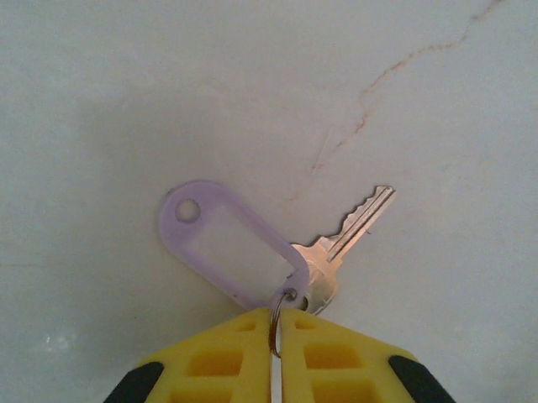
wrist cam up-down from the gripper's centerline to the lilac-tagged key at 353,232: up 0.7 inches
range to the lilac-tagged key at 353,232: 4.1 inches
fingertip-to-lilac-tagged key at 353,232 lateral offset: right 1.0 inches
